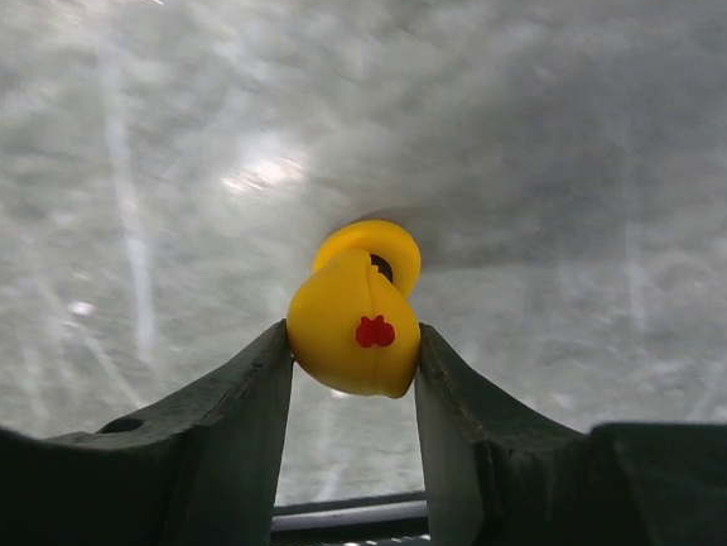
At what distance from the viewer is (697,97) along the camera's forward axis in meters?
0.137

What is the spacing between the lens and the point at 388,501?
0.245 m

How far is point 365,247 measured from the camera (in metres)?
0.156

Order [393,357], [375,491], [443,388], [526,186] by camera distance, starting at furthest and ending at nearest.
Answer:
1. [375,491]
2. [526,186]
3. [393,357]
4. [443,388]

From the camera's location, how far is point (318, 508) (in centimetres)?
25.2

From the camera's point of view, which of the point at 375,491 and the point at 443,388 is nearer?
the point at 443,388

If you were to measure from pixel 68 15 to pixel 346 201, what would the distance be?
3.68 inches

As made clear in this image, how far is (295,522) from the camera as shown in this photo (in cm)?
26.2

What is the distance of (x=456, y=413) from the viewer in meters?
0.081

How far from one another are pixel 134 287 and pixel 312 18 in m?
0.115

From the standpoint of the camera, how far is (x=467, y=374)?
101 millimetres

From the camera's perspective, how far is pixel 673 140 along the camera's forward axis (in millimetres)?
144

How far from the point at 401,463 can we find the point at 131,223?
154mm

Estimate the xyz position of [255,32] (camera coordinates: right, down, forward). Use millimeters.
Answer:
(-30, -66, 137)

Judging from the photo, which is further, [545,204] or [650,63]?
[545,204]

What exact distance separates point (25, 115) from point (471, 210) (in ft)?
0.467

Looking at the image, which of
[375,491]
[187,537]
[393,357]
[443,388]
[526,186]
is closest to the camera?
[187,537]

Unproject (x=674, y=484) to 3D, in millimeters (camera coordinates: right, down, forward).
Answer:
(20, 13, 31)

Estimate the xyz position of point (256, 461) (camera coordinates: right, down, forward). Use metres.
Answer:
(-0.021, 0.036, 0.095)

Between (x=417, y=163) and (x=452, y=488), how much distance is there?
0.106 m

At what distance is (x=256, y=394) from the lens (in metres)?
0.095

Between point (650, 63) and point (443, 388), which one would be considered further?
point (650, 63)

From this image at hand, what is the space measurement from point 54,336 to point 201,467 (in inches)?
6.73
